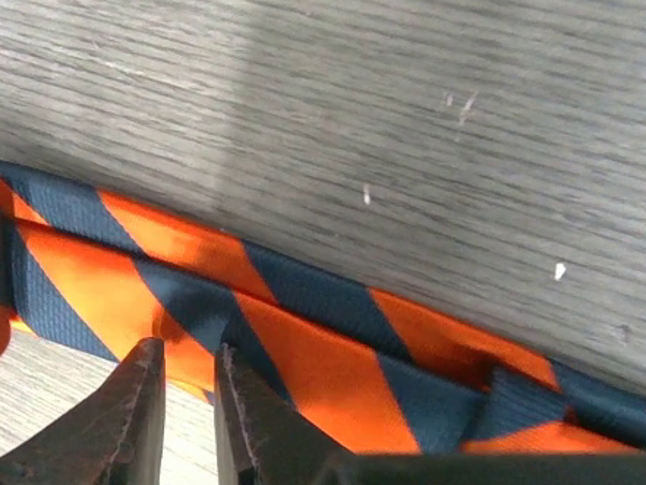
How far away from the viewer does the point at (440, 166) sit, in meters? Roughly 0.114 meters
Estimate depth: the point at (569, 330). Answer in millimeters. Roughly 121 millimeters
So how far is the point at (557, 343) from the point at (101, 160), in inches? Roughly 3.9 inches
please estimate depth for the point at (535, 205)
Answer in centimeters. Roughly 11.2 centimeters
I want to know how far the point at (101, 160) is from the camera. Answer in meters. Roughly 0.136 meters
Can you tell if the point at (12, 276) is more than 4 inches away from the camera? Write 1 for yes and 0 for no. 1
